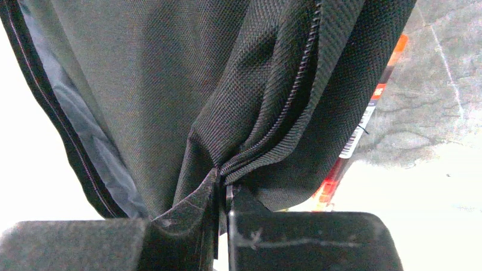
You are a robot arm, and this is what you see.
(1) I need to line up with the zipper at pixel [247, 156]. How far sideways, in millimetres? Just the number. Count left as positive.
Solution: -10
